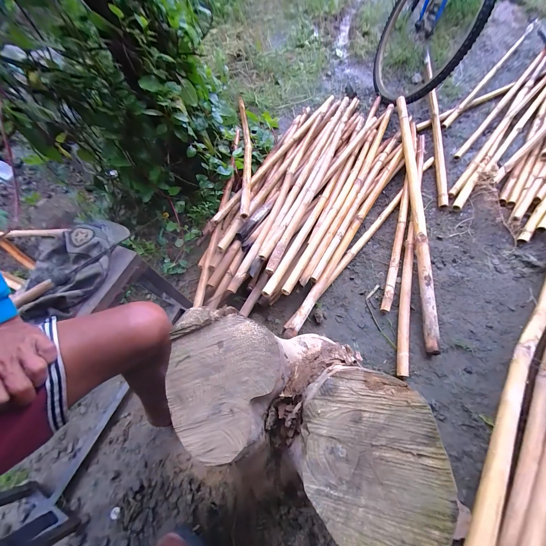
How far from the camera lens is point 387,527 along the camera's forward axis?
30.3 centimetres

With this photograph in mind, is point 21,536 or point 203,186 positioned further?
point 203,186

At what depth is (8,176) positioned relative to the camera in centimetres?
142.5

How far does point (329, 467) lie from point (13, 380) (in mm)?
438

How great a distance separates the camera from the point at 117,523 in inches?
25.92

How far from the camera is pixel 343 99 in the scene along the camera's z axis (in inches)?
51.93

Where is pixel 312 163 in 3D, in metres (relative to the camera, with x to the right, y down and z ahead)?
(0.170, -0.475, 1.059)

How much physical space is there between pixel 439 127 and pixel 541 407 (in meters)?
1.217

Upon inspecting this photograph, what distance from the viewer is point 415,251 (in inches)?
34.65

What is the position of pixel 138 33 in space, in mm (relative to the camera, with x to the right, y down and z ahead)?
(-378, -672, 686)

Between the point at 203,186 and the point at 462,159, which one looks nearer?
the point at 203,186

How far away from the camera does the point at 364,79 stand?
1.469m

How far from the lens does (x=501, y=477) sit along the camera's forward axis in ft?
1.337

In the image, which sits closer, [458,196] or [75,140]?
[75,140]

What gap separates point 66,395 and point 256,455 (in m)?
0.323

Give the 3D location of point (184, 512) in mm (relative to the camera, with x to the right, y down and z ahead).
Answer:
(-235, 636, 649)

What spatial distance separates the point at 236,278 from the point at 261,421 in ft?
1.556

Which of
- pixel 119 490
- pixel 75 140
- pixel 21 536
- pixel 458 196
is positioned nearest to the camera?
pixel 21 536

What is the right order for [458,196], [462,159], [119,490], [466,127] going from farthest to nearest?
[466,127] → [462,159] → [458,196] → [119,490]

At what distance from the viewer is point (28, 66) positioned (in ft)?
2.272

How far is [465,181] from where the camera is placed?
102.7cm

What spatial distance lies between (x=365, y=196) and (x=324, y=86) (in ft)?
3.326

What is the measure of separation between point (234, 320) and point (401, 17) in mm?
2269
